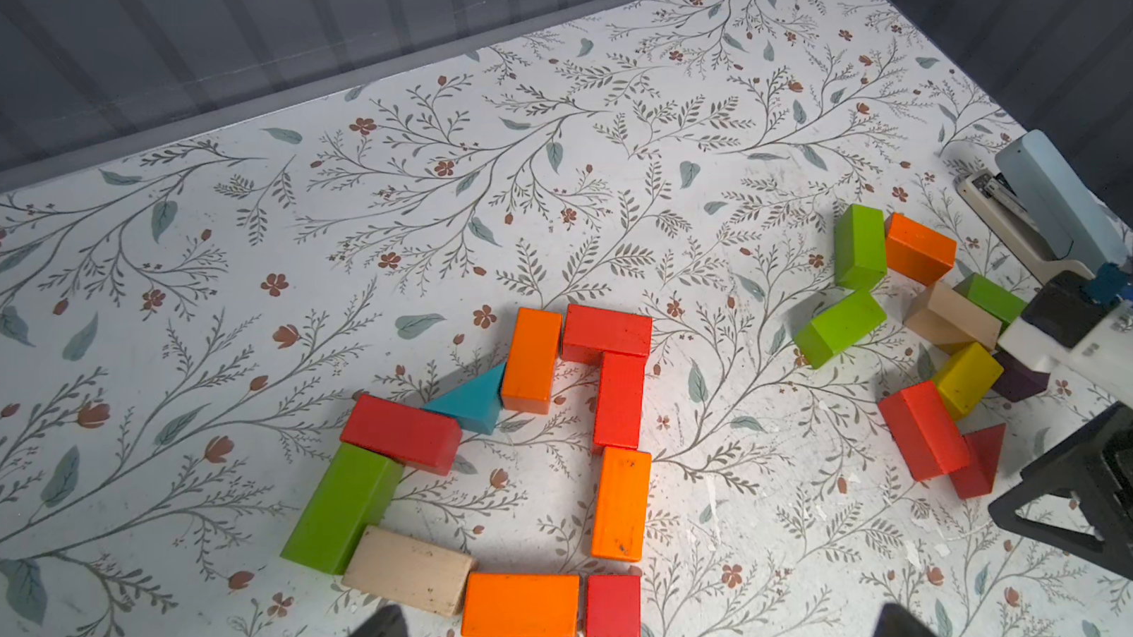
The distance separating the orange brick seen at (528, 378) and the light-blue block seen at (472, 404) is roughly 37 millimeters.
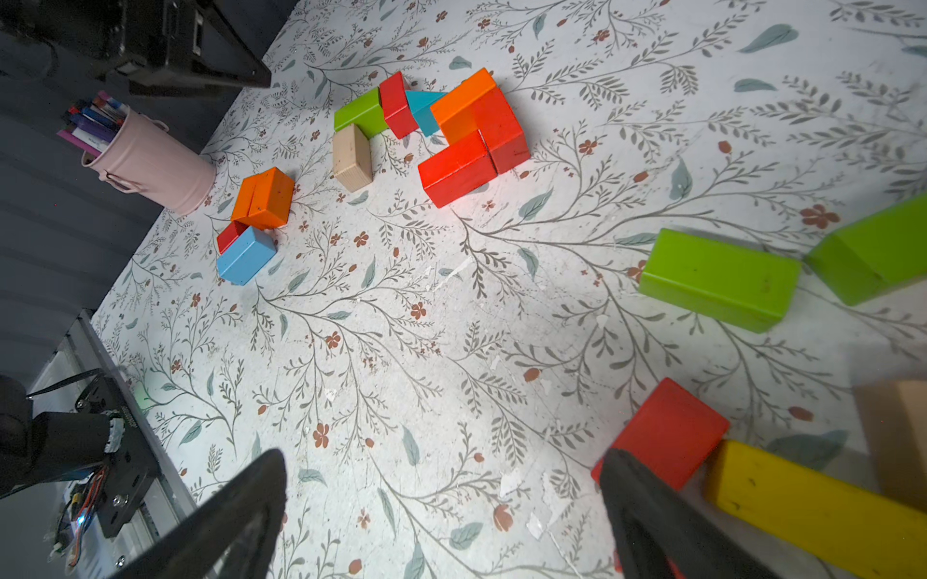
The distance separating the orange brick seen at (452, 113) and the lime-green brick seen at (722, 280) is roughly 235 millimeters.
